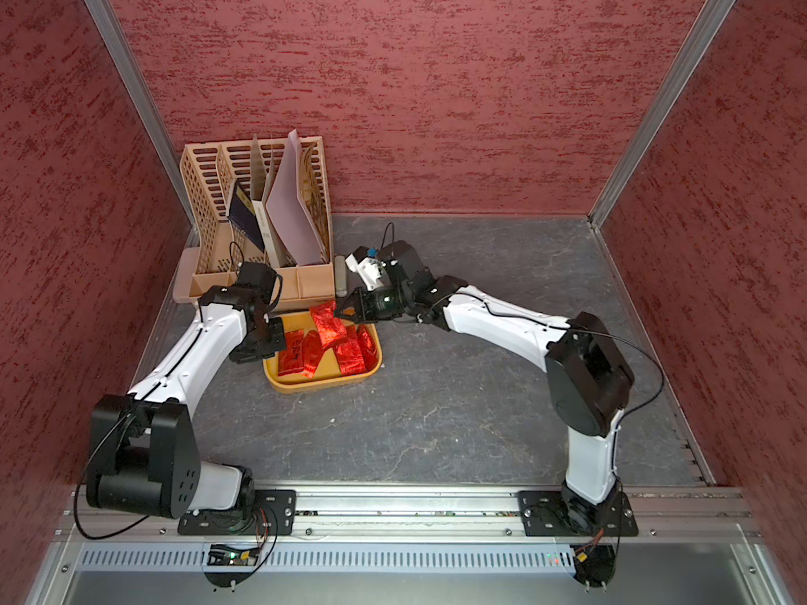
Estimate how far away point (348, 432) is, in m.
0.849
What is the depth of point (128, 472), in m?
0.436
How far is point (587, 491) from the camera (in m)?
0.631
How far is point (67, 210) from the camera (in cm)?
75.4
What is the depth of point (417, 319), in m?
0.676
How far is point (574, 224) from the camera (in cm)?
122.4
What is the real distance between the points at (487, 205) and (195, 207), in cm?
80.6
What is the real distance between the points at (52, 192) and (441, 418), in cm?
83.7
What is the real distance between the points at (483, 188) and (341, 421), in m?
0.738
